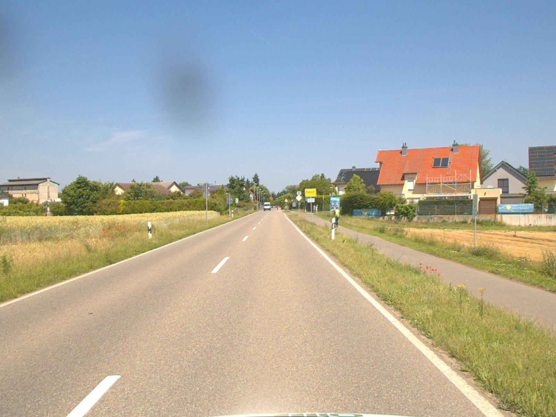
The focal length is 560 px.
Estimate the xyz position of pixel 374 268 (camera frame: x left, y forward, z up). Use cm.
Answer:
(-220, 1278, -130)

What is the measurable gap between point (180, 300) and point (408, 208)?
66.5 meters

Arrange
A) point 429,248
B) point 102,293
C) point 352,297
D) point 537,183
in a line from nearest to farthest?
point 352,297
point 102,293
point 429,248
point 537,183

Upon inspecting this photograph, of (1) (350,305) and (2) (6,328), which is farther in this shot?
(1) (350,305)

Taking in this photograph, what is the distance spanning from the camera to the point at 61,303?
30.4 feet

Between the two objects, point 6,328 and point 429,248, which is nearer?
point 6,328

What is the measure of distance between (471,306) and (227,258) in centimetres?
876

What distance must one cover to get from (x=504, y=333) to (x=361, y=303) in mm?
2907

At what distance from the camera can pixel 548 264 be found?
641 inches

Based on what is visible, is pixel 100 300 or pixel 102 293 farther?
pixel 102 293

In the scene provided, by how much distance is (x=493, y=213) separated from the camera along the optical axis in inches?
2718

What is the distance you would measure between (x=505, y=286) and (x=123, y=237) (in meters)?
16.4

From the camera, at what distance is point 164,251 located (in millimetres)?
20273

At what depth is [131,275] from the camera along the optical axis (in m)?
13.1

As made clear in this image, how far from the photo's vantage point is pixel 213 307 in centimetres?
854

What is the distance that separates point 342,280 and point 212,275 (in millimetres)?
2832

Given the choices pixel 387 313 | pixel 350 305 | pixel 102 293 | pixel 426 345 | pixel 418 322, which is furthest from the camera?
pixel 102 293

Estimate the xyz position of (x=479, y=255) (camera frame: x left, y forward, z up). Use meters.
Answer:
(-7.47, 20.67, -1.67)

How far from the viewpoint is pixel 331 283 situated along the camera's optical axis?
10.9 metres

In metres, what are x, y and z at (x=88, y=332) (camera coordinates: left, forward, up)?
(2.31, 6.91, -1.44)

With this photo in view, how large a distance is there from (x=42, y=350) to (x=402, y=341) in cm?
394

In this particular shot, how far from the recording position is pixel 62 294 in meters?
10.5

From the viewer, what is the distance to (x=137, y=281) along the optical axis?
38.8 ft
